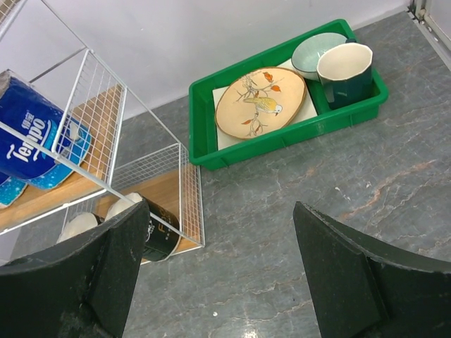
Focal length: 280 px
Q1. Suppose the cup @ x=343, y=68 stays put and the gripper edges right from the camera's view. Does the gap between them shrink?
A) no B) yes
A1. B) yes

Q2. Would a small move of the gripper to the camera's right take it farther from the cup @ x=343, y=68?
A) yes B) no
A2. B) no

